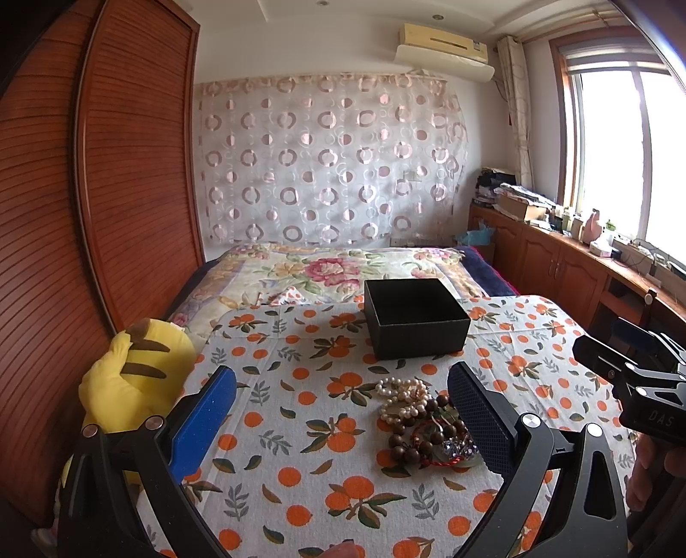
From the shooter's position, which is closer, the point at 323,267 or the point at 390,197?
the point at 323,267

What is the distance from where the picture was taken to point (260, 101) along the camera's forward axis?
164.4 cm

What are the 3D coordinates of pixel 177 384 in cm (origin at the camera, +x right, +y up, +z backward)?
(-33.7, -18.8, -43.9)

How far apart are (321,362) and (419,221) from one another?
6.886 feet

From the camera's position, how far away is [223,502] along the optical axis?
0.161 meters

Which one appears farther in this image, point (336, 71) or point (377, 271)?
point (336, 71)

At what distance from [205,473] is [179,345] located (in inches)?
15.25

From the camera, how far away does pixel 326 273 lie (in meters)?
1.245

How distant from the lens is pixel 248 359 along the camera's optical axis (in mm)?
341

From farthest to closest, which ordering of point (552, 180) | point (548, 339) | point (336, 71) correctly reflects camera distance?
point (336, 71), point (552, 180), point (548, 339)

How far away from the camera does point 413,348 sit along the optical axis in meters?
0.332

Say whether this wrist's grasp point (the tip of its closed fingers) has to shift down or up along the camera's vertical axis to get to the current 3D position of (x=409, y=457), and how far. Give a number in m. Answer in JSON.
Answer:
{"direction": "down", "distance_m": 0.117}

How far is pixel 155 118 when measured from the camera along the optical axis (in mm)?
681

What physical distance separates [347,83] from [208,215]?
1623 millimetres

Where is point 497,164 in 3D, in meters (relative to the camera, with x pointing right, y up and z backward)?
(1.458, 1.208, -1.967)

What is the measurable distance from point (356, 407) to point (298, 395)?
0.228 feet

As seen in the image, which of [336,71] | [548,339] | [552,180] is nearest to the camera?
[548,339]

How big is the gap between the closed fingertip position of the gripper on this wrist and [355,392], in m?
0.182

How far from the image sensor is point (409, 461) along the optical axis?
7.96 inches

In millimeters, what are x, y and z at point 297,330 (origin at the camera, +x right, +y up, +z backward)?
(-70, -59, -401)

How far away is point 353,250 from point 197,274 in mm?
855

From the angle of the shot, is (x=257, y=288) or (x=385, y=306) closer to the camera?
(x=385, y=306)

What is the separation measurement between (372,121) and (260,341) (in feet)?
6.759

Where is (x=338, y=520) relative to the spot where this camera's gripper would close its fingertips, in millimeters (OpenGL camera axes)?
(-4, -154, -28)

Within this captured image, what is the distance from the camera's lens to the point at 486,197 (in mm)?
1957

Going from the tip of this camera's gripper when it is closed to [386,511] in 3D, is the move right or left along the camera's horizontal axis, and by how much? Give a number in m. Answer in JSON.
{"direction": "right", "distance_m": 0.037}

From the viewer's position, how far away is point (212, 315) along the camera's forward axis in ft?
2.594
